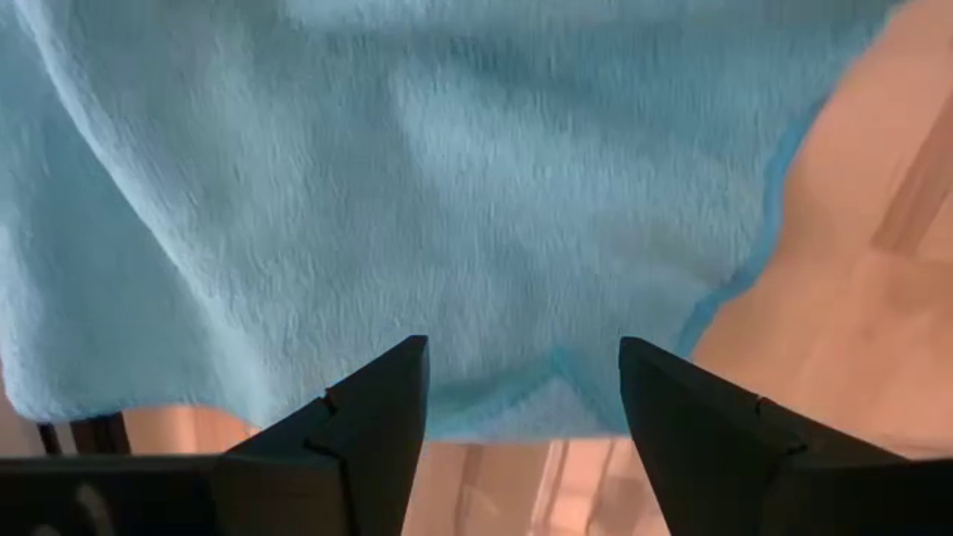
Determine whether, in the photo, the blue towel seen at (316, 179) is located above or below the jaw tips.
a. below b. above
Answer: b
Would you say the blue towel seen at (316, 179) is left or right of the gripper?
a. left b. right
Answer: a
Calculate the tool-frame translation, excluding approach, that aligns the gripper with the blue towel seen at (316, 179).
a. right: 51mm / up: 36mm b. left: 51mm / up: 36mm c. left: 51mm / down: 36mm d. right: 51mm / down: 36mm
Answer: b
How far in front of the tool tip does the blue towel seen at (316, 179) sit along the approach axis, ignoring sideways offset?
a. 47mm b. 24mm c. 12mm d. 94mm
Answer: b
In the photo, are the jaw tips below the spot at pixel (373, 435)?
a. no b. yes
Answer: a
